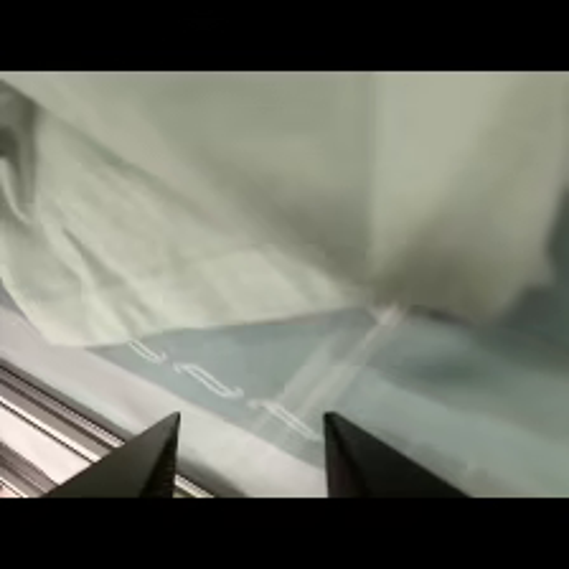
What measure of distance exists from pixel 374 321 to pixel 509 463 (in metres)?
0.055

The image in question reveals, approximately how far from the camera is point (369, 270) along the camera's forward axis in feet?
0.504

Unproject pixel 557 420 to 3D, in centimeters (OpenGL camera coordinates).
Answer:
(7.7, -2.6, -14.6)

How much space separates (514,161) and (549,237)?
1.8cm

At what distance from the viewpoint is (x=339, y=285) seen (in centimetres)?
16.4

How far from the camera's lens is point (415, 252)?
0.464ft

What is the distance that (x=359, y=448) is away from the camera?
0.533 ft

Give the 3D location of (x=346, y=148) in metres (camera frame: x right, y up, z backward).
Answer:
(0.023, 0.039, -0.136)

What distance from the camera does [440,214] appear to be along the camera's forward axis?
0.430ft

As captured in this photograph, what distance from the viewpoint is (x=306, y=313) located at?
180mm

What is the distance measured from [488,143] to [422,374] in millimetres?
71

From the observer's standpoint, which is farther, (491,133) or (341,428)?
(341,428)

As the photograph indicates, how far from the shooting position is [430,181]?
0.128 m

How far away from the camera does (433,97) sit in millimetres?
117

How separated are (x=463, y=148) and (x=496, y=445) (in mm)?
87

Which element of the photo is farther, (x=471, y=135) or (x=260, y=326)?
(x=260, y=326)

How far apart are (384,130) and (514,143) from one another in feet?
0.088

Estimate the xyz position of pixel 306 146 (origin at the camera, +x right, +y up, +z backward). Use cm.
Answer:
(1.4, 4.2, -14.2)

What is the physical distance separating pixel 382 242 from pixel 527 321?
3.8cm

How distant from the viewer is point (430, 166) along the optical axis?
12.6 centimetres
